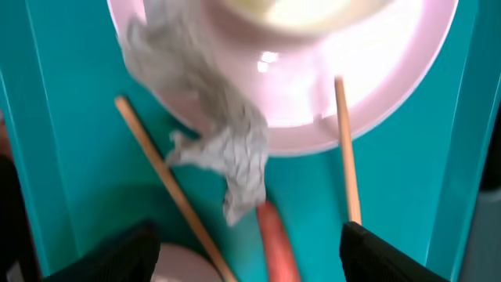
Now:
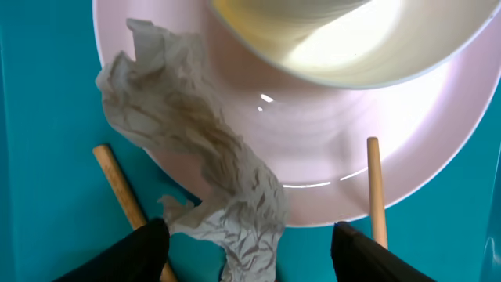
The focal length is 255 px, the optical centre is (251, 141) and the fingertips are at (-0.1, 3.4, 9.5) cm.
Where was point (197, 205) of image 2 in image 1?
[200, 137]
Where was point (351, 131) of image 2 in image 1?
[327, 77]
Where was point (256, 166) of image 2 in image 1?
[243, 102]
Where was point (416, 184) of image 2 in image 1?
[378, 116]
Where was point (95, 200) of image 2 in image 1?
[119, 143]
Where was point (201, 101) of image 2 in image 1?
[198, 53]
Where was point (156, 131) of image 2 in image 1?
[164, 75]
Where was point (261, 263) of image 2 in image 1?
[253, 182]
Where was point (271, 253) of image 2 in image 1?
[260, 173]
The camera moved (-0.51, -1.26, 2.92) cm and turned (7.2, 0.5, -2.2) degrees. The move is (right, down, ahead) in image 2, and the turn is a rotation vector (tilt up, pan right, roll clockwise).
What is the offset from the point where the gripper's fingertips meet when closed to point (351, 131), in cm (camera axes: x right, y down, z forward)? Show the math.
In image 1: (327, 77)
Lens distortion: small
With the camera's turn undone = (327, 77) rotated by (-7.2, -0.5, 2.2) degrees = (325, 113)
Parallax in x = 325 - 351 = -26 px
Pixels from centre = 325 - 251 = 74 px
Depth = (focal length × move right - pixels from centre × move ahead) / parallax = (255 × (-0.51) - 74 × 2.92) / (-26) = (-130.05 - 216.08) / (-26) = -346.13 / (-26) = 13.3 cm
Right of the camera = (x - centre x) × depth / focal length = (351 - 251) × 13.3 / 255 = 5.2 cm
Down from the camera = (y - centre y) × depth / focal length = (131 - 141) × 13.3 / 255 = -0.5 cm
Offset = (right, down, depth) - fingertips = (5.2, -0.5, 13.3) - (-0.1, 3.4, 9.5) = (5.3, -3.9, 3.8) cm
Would the fingertips close on that exact spot? no
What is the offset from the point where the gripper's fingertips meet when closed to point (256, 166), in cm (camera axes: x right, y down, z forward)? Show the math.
In image 1: (243, 102)
Lens distortion: small
With the camera's turn undone = (243, 102) rotated by (-7.2, -0.5, 2.2) degrees = (242, 134)
Parallax in y = 134 - 166 = -32 px
Pixels from centre = 134 - 141 = -7 px
Depth = (focal length × move down - pixels from centre × move ahead) / parallax = (255 × (-1.26) - (-7) × 2.92) / (-32) = (-321.3 - (-20.44)) / (-32) = -300.86 / (-32) = 9.4 cm
Right of the camera = (x - centre x) × depth / focal length = (256 - 251) × 9.4 / 255 = 0.2 cm
Down from the camera = (y - centre y) × depth / focal length = (166 - 141) × 9.4 / 255 = 0.9 cm
Offset = (right, down, depth) - fingertips = (0.2, 0.9, 9.4) - (-0.1, 3.4, 9.5) = (0.3, -2.5, -0.1) cm
Would the fingertips close on that exact spot? no
